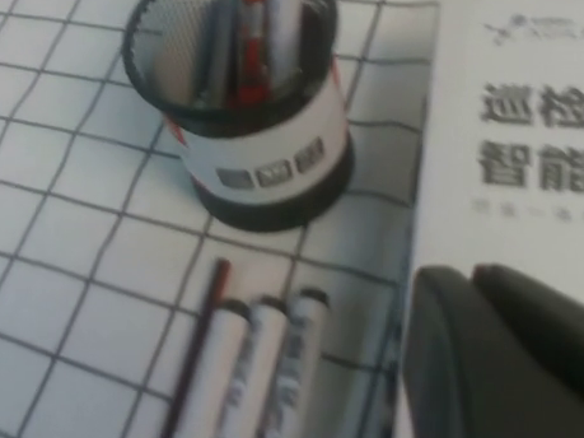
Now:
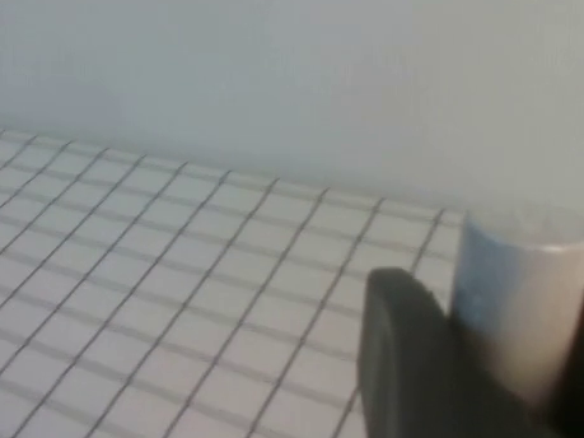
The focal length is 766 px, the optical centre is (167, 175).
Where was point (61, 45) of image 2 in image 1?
out of view
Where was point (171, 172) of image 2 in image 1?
out of view
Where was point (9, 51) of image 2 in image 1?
out of view
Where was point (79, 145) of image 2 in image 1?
out of view
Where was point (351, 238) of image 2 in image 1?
out of view
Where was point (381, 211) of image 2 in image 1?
out of view
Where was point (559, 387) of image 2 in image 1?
on the gripper
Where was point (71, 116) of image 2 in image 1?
out of view
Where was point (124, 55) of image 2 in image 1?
out of view
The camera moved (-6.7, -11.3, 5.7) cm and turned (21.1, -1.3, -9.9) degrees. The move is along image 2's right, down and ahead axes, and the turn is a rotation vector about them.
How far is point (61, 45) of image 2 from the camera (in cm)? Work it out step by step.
In image 1: out of view, so can't triangulate
Depth by eye ≈ 75.6 cm
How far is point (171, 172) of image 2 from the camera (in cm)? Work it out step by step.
In image 1: out of view, so can't triangulate
Depth by eye ≈ 77.1 cm
